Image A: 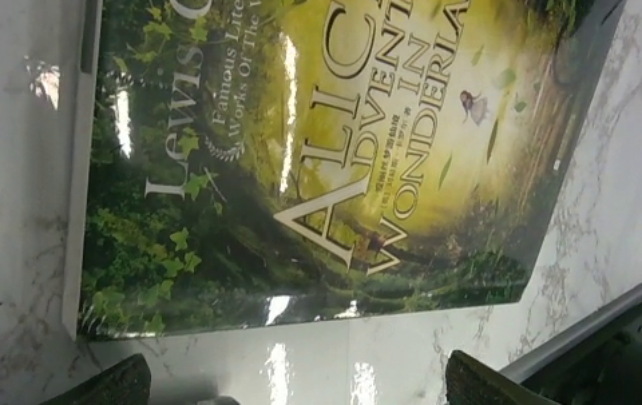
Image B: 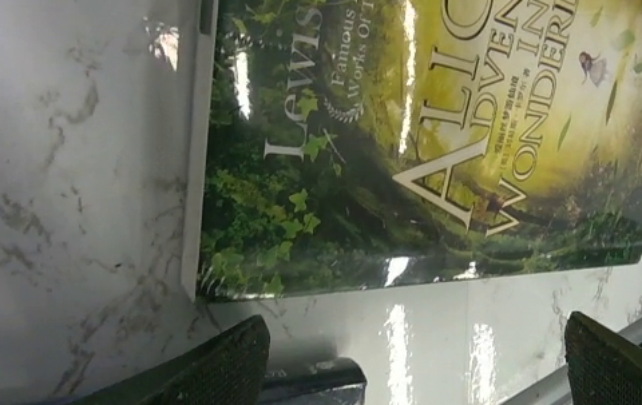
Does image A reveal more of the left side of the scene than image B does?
No.

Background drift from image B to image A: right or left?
Left.

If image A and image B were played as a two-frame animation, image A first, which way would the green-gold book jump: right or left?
Right.

